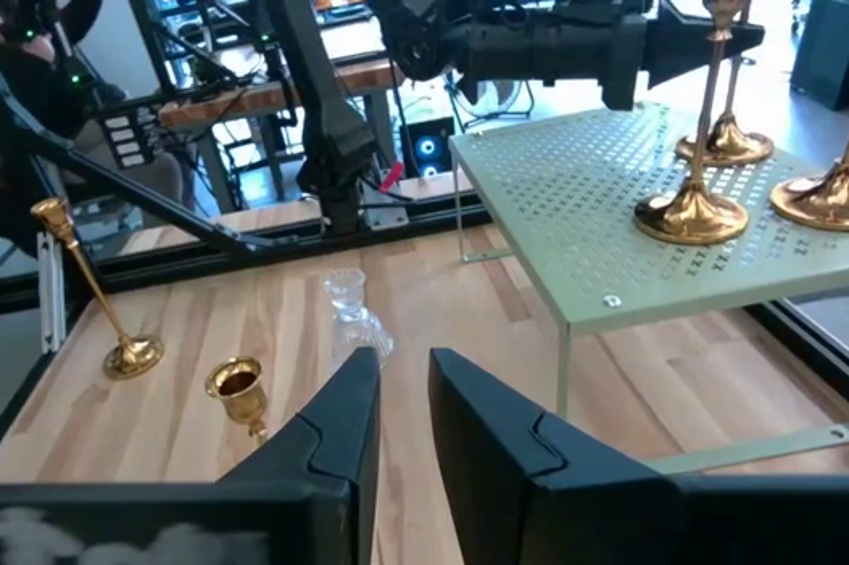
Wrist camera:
**Question:** Say whether the tall gold candlestick at (738, 147) is left of the gripper. True or false?
**Answer:** False.

**Question:** How does the arm need to move the fingertips, in the gripper frame, to reach the short gold candlestick at (232, 383)?
**Answer:** About 9 cm to the left, 10 cm down and 16 cm forward.

**Question:** What advance is still needed to bring the fingertips level with the matt pale-green perforated metal stand at (563, 171)?
**Answer:** Roughly 36 cm.

**Question:** which way in the cam pic up or down so the jaws face the tall gold candlestick at (738, 147)
**Answer:** Camera frame says up.

**Question:** Would the hand remain short of the tall gold candlestick at (738, 147) following a 40 cm forward move along its axis? True or false?
**Answer:** False.

